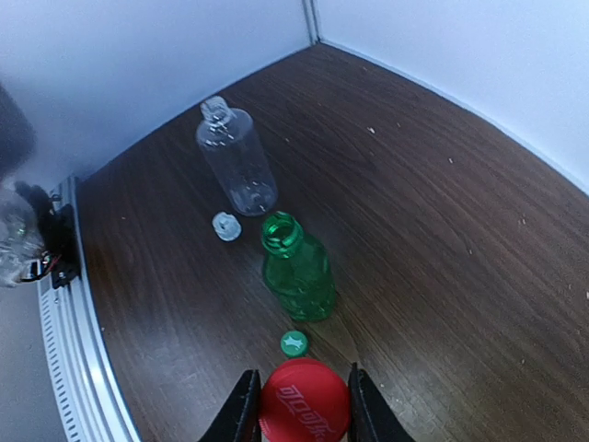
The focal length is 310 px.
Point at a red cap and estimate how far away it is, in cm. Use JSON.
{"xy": [306, 398], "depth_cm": 7.9}
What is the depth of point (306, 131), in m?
0.517
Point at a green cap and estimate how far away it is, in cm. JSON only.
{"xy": [293, 343], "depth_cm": 31.4}
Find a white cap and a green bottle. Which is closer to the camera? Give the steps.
White cap: at (225, 225), depth ≈ 41.0 cm
Green bottle: at (297, 271), depth ≈ 24.2 cm
Compare the depths: 24.2 < 41.0
Closer: green bottle
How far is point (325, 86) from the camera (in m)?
0.591
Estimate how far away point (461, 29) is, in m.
0.414
